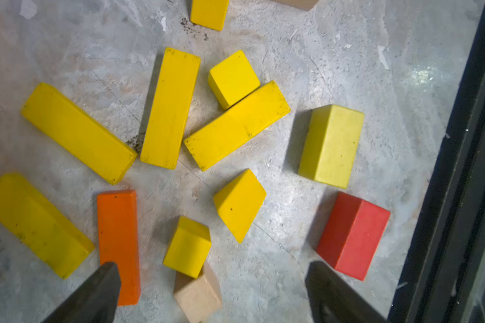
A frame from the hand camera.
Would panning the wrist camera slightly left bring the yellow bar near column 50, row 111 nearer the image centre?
yes
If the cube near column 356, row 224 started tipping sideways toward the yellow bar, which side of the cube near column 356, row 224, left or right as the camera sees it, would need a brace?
left
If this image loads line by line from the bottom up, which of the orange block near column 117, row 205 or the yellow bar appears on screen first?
the orange block
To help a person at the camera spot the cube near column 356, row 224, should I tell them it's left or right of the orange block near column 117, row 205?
right
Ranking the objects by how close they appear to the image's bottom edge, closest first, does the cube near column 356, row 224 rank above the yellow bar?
yes
